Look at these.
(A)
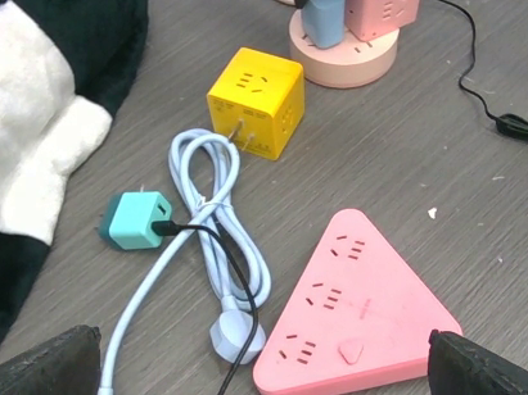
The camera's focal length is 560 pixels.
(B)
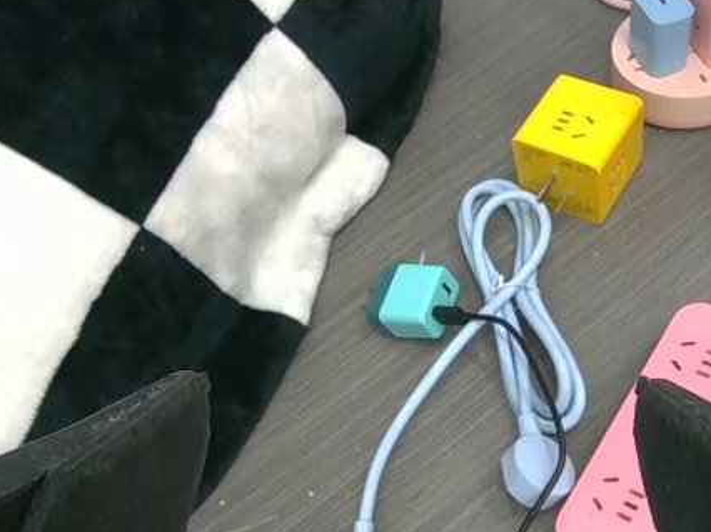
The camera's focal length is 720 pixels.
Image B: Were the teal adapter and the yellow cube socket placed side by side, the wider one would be the yellow cube socket.
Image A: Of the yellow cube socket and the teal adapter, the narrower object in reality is the teal adapter.
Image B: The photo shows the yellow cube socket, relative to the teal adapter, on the right.
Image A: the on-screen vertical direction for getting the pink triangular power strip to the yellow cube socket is up
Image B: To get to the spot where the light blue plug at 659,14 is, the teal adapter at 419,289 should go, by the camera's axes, 14.6 centimetres to the right, 16.8 centimetres up and 1.0 centimetres forward.
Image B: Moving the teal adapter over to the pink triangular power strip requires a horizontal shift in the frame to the right.
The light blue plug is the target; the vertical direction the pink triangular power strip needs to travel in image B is up.
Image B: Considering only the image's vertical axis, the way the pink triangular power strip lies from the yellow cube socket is down.
